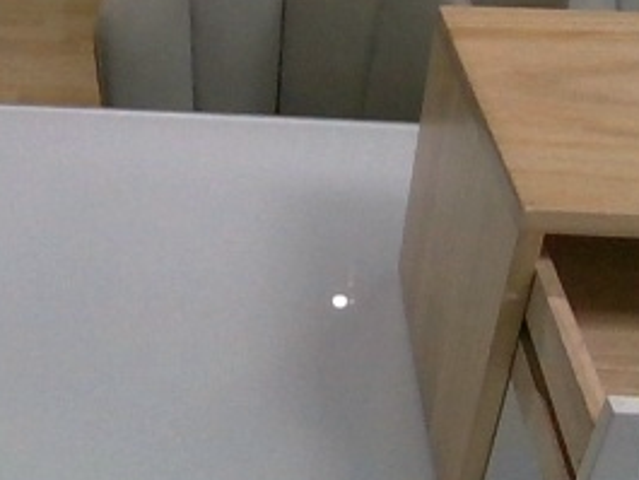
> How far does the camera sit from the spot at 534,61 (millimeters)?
Its depth is about 569 millimeters.
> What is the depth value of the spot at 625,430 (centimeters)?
Roughly 34.9 centimeters from the viewpoint.
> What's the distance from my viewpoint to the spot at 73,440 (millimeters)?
That's 577 millimeters.
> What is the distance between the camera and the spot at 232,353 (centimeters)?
The camera is 66.7 centimeters from the spot at 232,353.
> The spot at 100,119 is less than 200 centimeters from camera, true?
Yes.
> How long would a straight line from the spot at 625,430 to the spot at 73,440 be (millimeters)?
Roughly 347 millimeters in a straight line.
